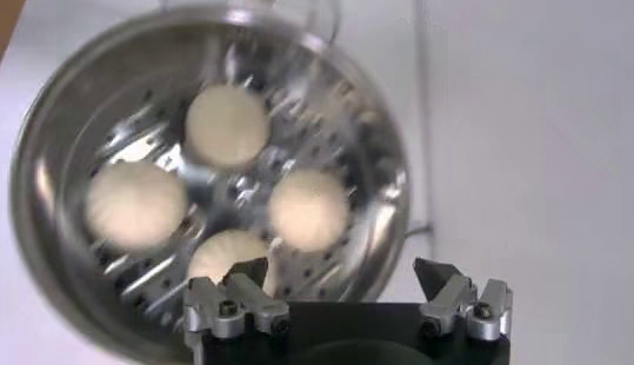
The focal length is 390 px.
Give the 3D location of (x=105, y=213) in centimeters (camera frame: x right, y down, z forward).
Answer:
(-16.1, 2.4, 29.9)

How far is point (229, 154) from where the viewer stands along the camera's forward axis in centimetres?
36.0

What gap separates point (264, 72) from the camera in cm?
41.2

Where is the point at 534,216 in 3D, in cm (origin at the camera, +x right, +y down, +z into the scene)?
(35.3, 5.4, 62.3)

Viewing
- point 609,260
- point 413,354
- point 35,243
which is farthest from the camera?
point 609,260

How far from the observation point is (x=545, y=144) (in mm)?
678

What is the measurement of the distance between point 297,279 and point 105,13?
1.555 ft

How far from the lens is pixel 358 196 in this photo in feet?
1.264

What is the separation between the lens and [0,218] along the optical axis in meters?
0.440

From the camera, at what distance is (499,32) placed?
28.81 inches

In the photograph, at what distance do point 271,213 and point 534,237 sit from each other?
464 millimetres

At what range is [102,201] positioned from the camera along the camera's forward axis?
29.9 cm

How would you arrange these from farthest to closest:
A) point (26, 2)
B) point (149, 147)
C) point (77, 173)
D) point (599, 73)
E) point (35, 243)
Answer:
point (599, 73) > point (26, 2) > point (149, 147) > point (77, 173) > point (35, 243)

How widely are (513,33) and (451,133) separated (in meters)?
0.286

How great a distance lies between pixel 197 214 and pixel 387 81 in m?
0.417

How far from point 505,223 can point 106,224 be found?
1.798 feet

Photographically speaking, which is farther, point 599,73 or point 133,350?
point 599,73

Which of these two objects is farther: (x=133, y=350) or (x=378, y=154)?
(x=378, y=154)

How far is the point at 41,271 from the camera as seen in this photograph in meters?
0.247

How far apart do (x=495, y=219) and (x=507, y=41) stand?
358 mm

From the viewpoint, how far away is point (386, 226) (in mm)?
347

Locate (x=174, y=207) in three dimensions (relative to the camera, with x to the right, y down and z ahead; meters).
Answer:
(-0.117, 0.021, 0.321)

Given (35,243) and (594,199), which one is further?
(594,199)
